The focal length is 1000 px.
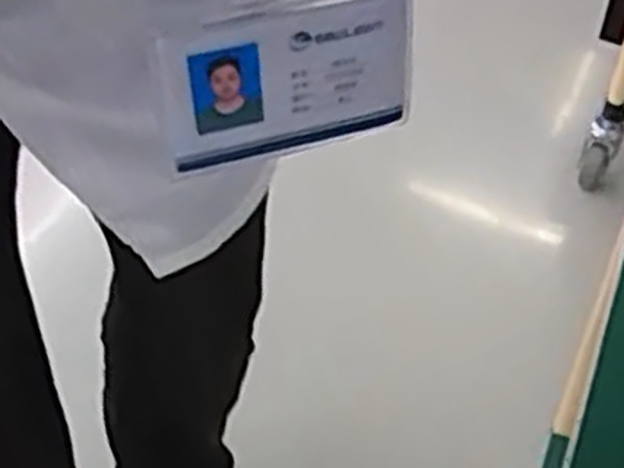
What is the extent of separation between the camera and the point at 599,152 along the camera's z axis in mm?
1540

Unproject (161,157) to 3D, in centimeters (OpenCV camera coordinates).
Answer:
(-9.9, -5.1, 66.5)

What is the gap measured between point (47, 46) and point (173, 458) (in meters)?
0.539

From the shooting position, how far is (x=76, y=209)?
78.6 centimetres

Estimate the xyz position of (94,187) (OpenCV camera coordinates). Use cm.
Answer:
(-14.4, -3.1, 66.7)

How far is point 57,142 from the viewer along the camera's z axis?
2.101 feet

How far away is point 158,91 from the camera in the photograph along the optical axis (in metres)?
0.640

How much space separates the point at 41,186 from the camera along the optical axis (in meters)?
0.749

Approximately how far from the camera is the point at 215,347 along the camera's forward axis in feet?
2.714

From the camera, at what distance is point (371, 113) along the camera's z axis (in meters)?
0.384

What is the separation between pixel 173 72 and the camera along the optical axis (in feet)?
2.077

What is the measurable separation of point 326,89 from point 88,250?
49.4 centimetres

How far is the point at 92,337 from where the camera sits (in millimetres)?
896

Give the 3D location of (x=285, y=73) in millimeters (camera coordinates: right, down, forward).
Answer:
(-9, -58, 361)
